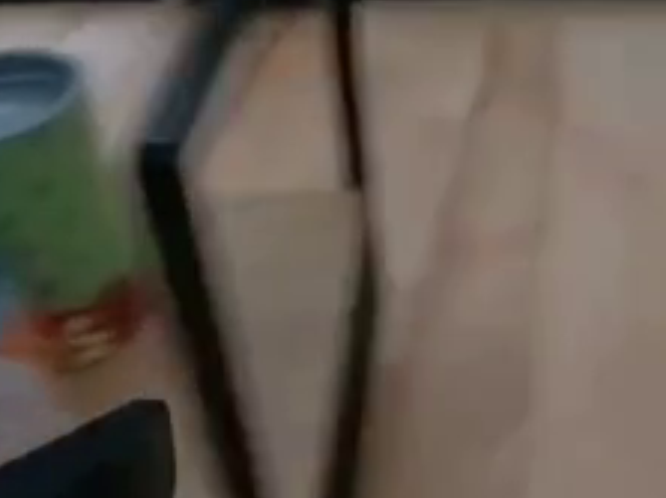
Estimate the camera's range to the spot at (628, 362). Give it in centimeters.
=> 35.8
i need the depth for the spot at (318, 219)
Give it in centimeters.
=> 37.7
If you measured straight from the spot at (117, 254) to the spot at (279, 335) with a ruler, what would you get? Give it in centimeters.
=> 5.8
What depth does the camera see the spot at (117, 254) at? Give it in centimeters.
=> 31.8
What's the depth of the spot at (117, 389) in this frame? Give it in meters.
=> 0.316
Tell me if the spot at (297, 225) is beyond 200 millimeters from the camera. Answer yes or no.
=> Yes.
